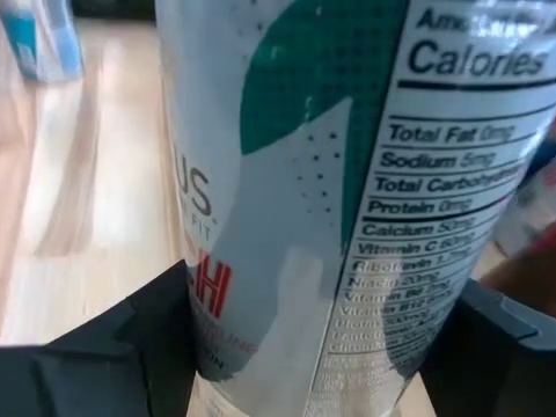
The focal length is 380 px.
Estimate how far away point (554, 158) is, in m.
0.223
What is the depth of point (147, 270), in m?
0.247
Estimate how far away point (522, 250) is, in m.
0.183
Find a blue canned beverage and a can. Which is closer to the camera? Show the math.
Blue canned beverage: at (36, 19), depth ≈ 28.2 cm
Can: at (363, 110), depth ≈ 4.3 cm
Comparison: 4.3 < 28.2
Answer: can
